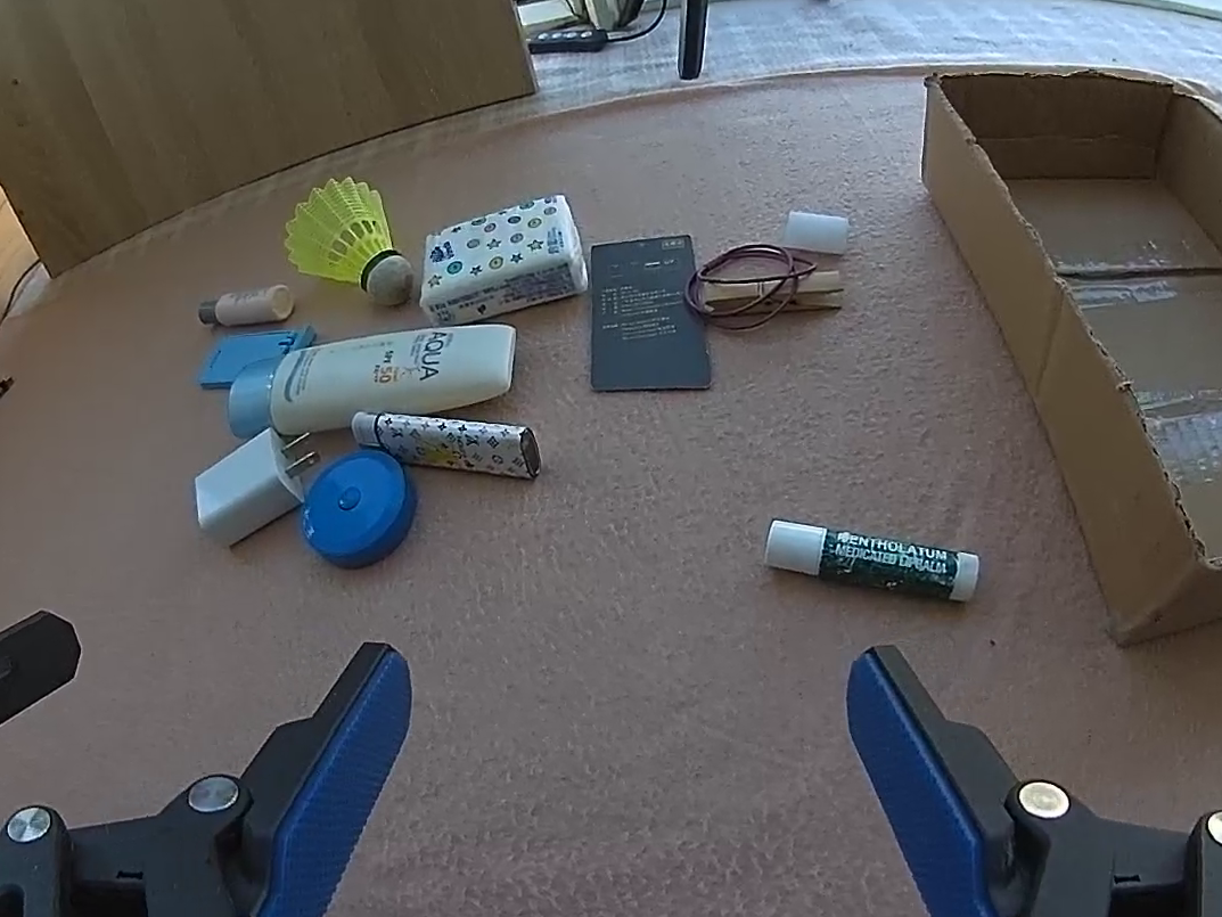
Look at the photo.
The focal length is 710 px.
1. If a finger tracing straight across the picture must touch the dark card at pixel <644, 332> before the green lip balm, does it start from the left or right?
Left.
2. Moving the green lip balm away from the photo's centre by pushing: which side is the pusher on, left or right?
Left.
